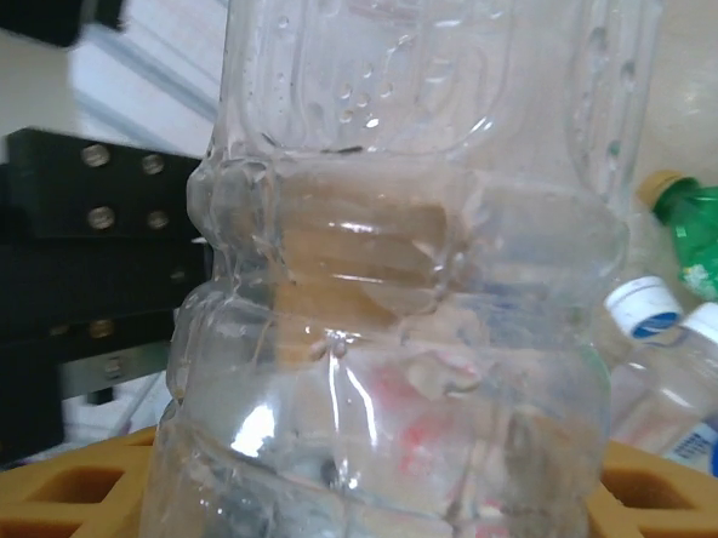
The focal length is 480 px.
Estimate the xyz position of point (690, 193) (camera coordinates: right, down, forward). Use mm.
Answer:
(189, -43, 270)

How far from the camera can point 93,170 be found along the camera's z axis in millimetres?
108

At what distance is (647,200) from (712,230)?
43 millimetres

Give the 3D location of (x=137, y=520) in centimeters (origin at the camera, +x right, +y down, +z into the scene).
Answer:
(-3.0, 3.4, 6.3)

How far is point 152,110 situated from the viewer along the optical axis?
0.543 meters

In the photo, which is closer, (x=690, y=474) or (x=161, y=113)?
(x=690, y=474)

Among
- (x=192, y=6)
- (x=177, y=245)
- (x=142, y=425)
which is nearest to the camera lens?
(x=177, y=245)

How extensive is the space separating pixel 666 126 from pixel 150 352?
350 millimetres

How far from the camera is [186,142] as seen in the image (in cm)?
57.6

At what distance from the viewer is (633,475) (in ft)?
0.233

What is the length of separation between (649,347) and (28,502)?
272 mm

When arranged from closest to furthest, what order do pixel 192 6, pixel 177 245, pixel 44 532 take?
1. pixel 44 532
2. pixel 177 245
3. pixel 192 6

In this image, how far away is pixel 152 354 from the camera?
0.126 metres

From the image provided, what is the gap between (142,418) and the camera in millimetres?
686

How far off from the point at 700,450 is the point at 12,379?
279 mm

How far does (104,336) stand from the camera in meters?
0.114

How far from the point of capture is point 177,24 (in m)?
0.513

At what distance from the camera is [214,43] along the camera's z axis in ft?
1.762

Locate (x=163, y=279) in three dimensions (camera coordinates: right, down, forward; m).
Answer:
(-0.052, 0.003, 0.125)

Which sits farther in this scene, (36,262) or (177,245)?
(177,245)

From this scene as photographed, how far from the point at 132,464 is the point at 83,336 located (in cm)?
4.9
